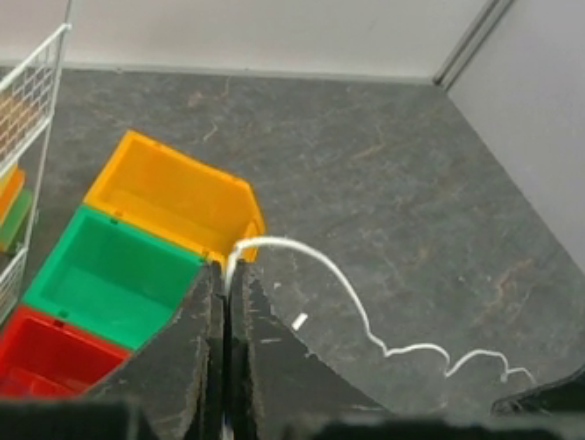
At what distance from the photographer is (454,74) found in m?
1.219

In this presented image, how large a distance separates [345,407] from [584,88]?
3.627 feet

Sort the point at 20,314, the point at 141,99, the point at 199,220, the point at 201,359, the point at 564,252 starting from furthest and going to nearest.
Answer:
the point at 564,252 > the point at 141,99 > the point at 199,220 > the point at 20,314 > the point at 201,359

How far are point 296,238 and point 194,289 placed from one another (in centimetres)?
68.9

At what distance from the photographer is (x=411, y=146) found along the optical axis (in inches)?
41.00

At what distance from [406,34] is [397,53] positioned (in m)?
0.039

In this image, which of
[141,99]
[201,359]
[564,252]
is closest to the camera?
[201,359]

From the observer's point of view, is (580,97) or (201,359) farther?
(580,97)

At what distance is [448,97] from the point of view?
3.896ft

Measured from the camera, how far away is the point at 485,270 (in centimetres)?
92.3

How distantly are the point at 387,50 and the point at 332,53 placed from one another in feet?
0.340

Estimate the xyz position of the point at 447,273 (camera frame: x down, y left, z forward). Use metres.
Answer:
(0.067, -0.193, 0.888)

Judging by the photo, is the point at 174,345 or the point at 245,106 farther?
the point at 245,106

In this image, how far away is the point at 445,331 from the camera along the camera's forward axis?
81.9cm

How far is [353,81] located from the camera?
1.093m

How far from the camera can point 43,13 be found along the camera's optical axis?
802 mm

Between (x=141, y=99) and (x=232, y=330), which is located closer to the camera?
(x=232, y=330)

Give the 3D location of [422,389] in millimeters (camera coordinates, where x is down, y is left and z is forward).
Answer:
(179, -136, 747)

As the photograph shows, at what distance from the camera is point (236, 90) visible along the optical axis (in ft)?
3.129

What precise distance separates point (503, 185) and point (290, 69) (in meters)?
0.370

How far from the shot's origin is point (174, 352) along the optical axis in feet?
0.314

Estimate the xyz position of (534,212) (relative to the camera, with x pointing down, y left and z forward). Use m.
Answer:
(-0.013, -0.363, 1.065)

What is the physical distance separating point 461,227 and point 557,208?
203 millimetres
